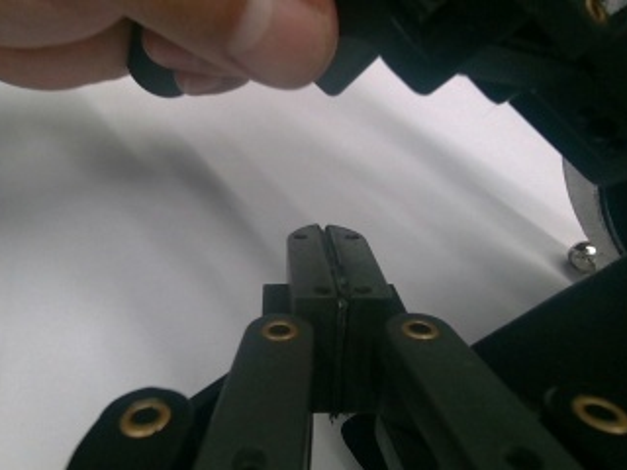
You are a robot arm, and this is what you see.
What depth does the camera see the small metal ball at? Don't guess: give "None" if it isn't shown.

~165 mm.

